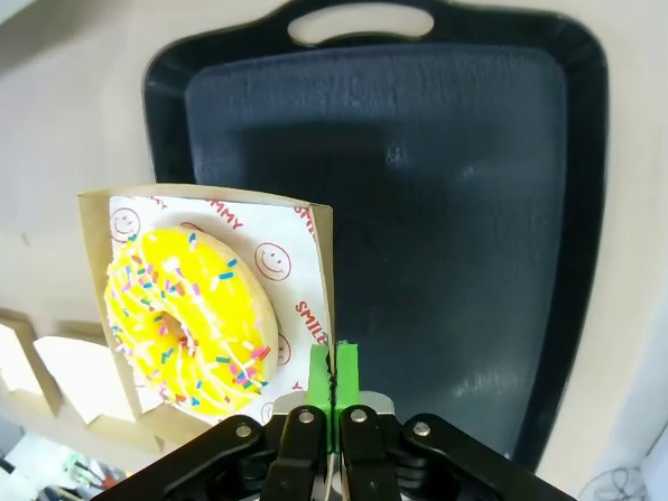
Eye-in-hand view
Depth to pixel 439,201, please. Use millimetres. 246 mm.
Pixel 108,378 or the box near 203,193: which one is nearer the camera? The box near 203,193.
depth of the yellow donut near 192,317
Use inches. 6 in.
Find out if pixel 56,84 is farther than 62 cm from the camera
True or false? False.
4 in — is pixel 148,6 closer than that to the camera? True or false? False.
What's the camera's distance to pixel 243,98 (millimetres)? 248 mm.
